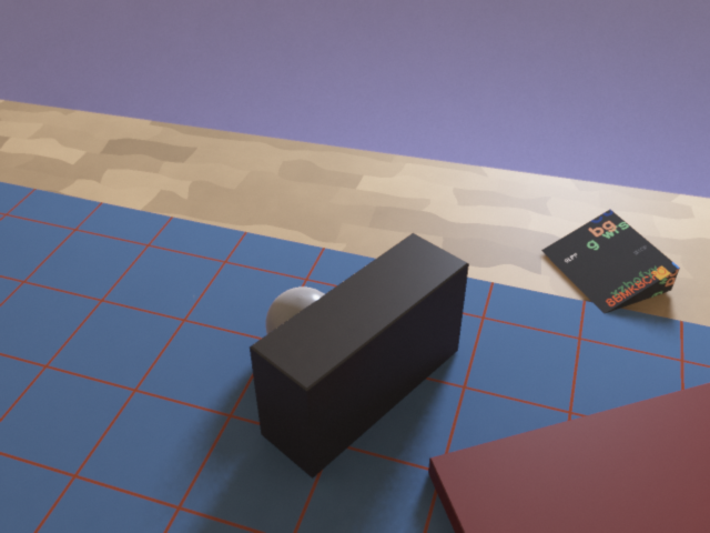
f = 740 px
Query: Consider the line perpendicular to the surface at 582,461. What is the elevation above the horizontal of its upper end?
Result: 90°
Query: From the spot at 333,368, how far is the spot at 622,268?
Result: 0.222 m
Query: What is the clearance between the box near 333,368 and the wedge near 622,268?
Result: 0.093 m
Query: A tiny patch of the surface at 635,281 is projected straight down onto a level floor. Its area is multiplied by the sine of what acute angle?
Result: 70°
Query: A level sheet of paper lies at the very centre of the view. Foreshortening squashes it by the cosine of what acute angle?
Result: 49°
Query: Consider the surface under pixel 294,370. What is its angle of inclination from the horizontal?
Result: 1°
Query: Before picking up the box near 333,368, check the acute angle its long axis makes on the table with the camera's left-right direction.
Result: 47°
